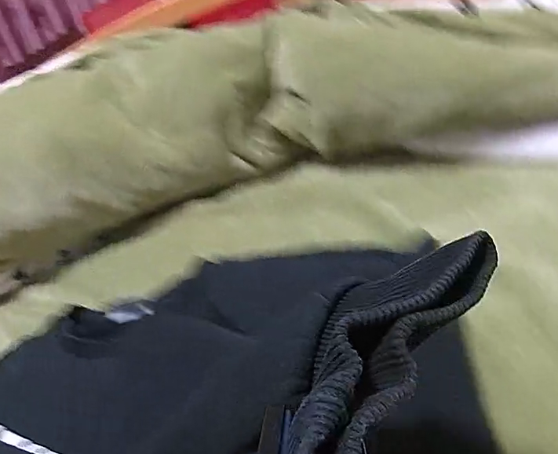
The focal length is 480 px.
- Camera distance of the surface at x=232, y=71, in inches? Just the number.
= 21.6
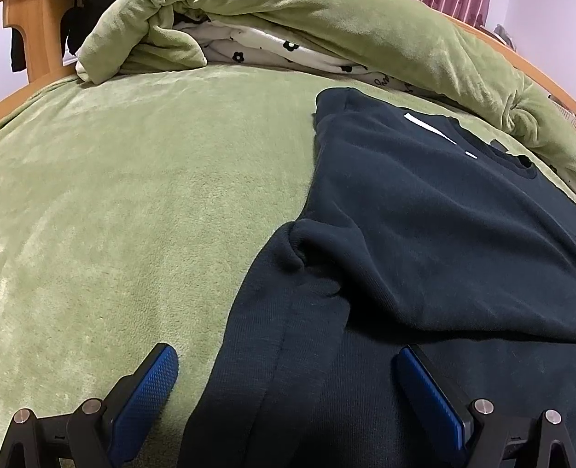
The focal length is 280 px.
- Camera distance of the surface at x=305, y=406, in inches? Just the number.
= 2.9
